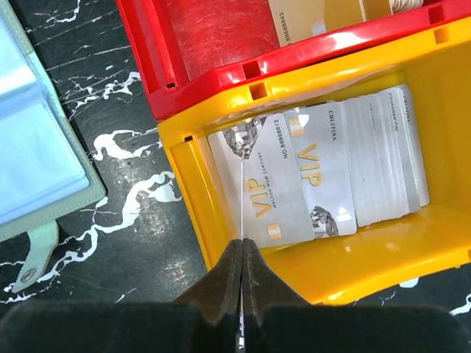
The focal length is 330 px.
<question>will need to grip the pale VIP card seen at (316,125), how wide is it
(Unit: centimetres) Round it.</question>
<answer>3 cm</answer>
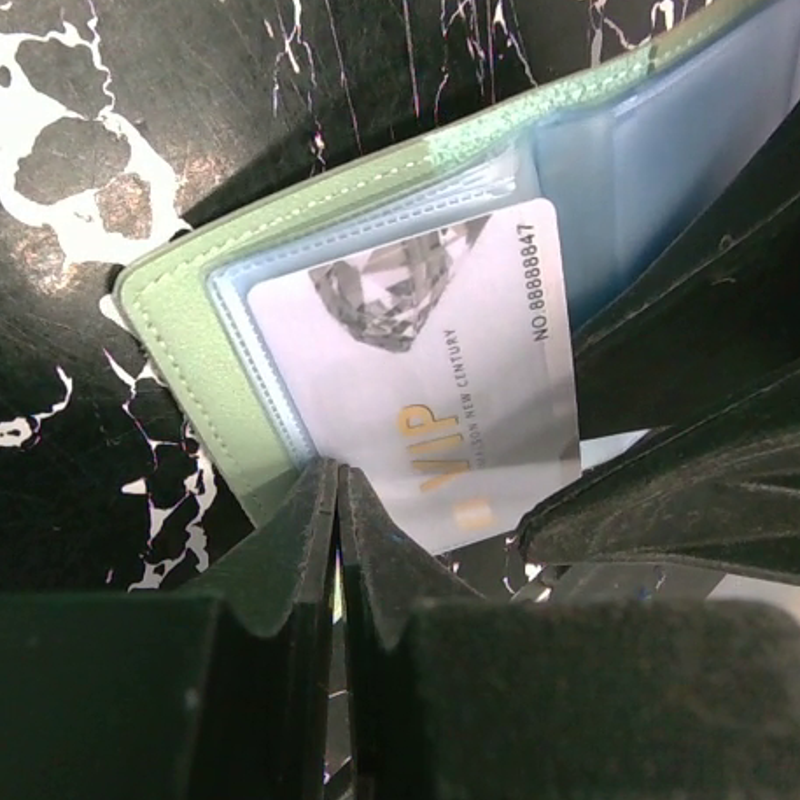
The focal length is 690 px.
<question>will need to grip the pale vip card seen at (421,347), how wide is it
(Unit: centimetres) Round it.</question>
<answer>6 cm</answer>
